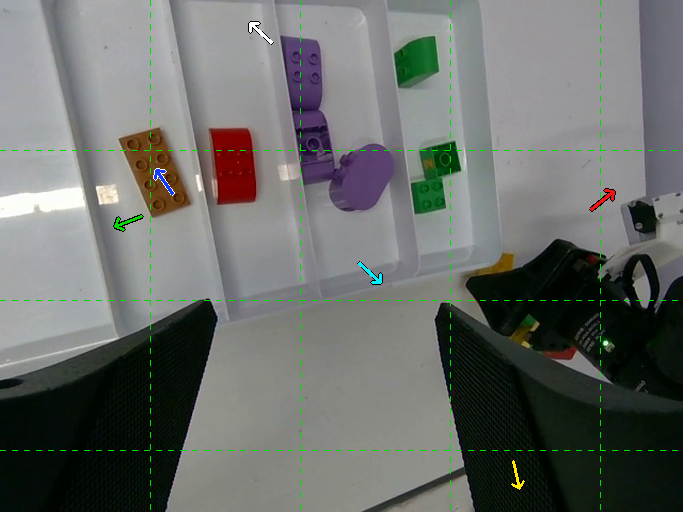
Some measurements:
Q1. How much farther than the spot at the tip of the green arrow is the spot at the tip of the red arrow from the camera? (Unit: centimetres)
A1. 22.8 cm

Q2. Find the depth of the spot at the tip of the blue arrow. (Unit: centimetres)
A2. 32.3 cm

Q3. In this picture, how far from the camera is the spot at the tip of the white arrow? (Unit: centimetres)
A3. 35.1 cm

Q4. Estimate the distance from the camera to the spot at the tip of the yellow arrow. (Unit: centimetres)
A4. 8.3 cm

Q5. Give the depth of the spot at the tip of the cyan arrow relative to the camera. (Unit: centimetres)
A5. 40.4 cm

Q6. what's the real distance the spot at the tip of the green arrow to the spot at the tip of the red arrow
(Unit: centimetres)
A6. 58.8 cm

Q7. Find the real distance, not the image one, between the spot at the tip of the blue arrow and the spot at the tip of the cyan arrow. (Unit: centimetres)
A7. 21.8 cm

